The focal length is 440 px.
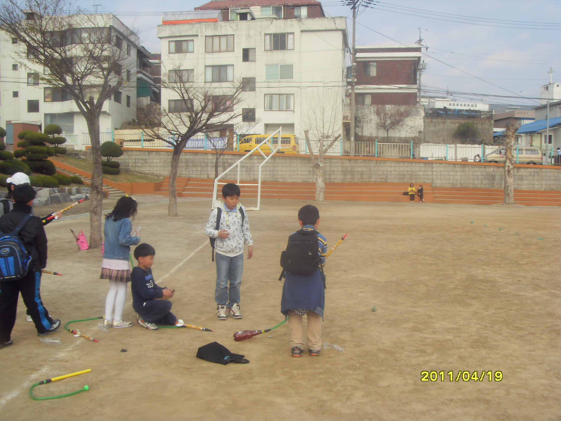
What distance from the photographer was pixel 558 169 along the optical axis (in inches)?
1017

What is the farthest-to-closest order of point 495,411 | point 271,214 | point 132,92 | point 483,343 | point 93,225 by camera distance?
point 132,92 → point 271,214 → point 93,225 → point 483,343 → point 495,411

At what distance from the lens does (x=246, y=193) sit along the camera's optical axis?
24.6 metres

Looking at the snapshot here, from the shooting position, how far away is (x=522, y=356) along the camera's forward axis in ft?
13.7

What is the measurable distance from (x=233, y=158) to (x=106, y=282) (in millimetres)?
20872

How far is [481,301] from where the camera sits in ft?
19.7

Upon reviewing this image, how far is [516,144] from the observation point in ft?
150

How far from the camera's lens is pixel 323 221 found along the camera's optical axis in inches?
543

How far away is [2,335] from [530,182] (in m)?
28.2

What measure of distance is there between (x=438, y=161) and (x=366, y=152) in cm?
428

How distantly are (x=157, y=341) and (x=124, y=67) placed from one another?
9946mm

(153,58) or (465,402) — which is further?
(153,58)

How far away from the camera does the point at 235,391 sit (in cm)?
348

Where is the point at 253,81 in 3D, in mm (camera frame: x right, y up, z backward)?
(-2245, 10953, -37219)

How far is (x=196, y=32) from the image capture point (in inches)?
1480

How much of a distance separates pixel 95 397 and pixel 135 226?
8.90 m

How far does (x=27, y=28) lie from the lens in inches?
360

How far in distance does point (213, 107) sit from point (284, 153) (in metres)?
10.8

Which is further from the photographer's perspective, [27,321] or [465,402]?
[27,321]

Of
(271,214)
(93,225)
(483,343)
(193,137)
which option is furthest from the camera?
(193,137)

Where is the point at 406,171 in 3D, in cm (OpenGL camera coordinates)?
(756, 235, -2634)

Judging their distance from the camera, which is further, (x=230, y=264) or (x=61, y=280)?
(x=61, y=280)

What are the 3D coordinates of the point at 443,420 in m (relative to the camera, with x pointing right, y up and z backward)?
(1.15, -1.47, -3.08)
